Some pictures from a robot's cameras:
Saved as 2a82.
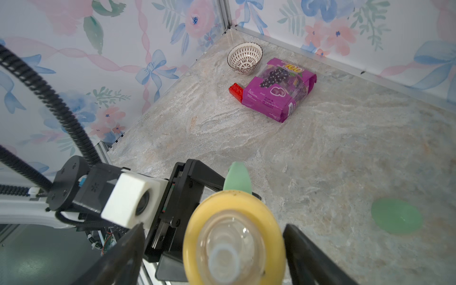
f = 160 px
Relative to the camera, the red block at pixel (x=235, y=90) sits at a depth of fifty-two centimetres.
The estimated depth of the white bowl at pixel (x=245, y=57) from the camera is fifty-seven centimetres.
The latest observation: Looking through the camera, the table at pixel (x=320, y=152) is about forty centimetres away.
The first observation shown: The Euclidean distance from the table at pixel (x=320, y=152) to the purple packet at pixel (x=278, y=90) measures eighteen centimetres.
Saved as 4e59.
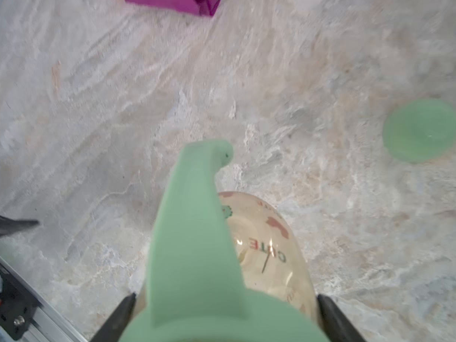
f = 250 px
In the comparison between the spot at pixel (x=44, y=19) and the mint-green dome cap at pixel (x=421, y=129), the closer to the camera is the mint-green dome cap at pixel (x=421, y=129).
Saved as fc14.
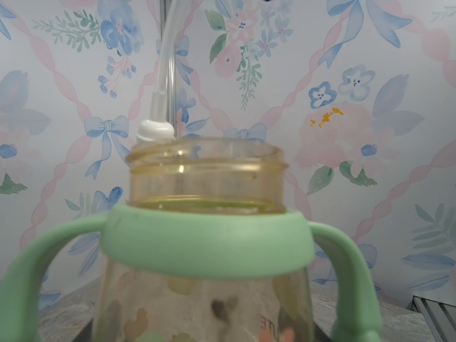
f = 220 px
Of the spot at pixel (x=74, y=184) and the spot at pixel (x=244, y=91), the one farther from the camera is the spot at pixel (x=244, y=91).
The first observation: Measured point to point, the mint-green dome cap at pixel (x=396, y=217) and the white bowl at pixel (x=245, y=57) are fifty-four centimetres apart.
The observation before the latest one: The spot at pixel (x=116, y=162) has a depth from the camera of thirty-seven centimetres.
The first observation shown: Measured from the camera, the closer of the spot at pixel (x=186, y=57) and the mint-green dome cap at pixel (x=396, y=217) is the mint-green dome cap at pixel (x=396, y=217).
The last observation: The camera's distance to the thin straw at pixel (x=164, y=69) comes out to seventy-four centimetres.
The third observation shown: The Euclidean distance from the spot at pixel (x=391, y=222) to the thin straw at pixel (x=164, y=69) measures seventy-five centimetres.
